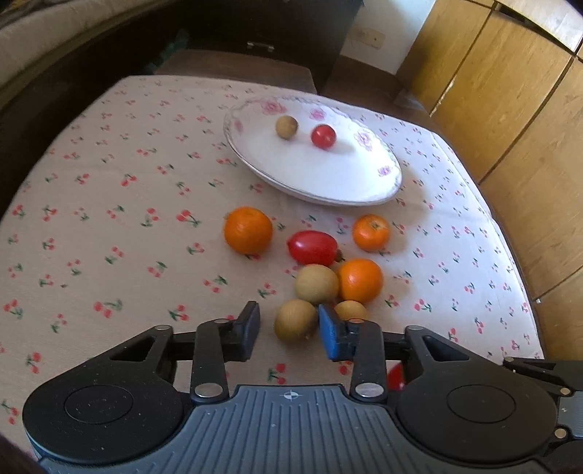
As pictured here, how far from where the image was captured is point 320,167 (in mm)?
274

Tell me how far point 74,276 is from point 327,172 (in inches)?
9.70

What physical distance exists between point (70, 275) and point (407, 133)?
1.618 feet

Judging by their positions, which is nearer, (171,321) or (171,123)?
(171,321)

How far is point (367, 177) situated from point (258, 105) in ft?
0.479

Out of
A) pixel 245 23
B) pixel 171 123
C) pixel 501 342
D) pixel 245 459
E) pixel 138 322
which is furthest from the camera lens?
pixel 245 23

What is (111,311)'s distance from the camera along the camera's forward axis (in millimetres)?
143

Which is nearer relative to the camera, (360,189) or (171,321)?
(171,321)

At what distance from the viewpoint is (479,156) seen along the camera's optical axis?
28.58 inches

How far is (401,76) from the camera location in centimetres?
114.8

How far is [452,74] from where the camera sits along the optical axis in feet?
2.628

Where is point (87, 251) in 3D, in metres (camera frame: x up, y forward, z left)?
(-0.003, 0.157, 0.146)

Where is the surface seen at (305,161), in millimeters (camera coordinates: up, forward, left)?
(89, 273, -15)

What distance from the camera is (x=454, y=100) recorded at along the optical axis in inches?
31.99

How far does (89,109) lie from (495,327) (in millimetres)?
543

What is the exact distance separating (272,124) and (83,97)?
0.305m

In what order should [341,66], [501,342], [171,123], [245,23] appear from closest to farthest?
[501,342], [171,123], [245,23], [341,66]

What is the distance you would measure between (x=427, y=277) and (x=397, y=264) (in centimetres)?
3.6

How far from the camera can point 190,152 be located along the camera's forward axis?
24.4 centimetres

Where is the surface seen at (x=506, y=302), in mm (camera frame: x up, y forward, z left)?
(-67, 249, -260)

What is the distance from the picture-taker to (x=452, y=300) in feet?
0.754

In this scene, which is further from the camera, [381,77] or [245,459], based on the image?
[381,77]

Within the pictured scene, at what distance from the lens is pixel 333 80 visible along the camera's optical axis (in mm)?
1129
